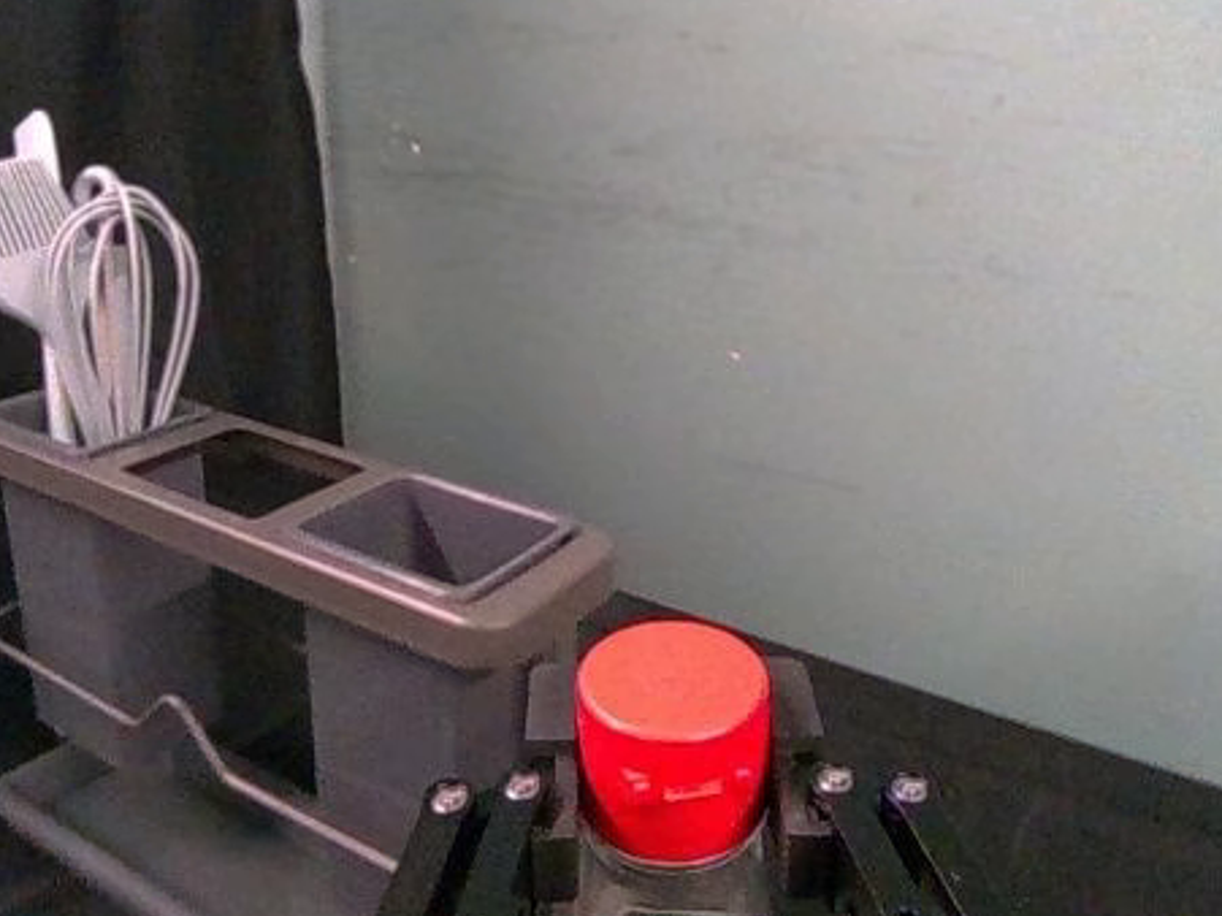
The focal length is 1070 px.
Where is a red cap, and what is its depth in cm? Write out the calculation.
Position in the image: (700, 738)
Endpoints: (673, 621), (673, 863)
Size in pixels = 863 - 621 = 242 px
Real size ≈ 2.6 cm
Distance = focal length * real size / size in pixels = 1070 * 2.6 / 242 = 11.5 cm
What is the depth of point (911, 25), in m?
0.708
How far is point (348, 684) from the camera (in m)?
0.284
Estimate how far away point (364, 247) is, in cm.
101.2
